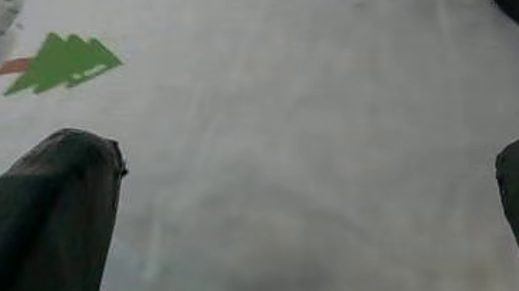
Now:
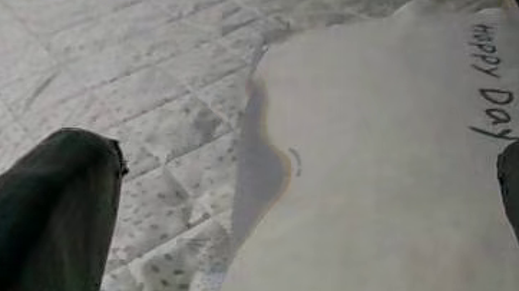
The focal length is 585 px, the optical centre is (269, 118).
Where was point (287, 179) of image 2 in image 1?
out of view
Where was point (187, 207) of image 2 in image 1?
out of view
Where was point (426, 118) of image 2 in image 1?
out of view
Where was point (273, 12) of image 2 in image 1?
out of view
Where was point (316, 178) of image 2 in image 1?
out of view
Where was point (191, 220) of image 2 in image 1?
out of view
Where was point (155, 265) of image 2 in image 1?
out of view
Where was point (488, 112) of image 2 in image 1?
out of view
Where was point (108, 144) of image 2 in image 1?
on the gripper
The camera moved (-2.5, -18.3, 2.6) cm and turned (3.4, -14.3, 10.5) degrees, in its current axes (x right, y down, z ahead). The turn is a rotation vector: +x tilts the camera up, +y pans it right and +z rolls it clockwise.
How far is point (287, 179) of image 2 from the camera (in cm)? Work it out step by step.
In image 1: out of view, so can't triangulate
Depth by eye ≈ 39.6 cm
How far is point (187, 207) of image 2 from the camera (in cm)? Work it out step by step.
In image 1: out of view, so can't triangulate
Depth by eye ≈ 59.1 cm
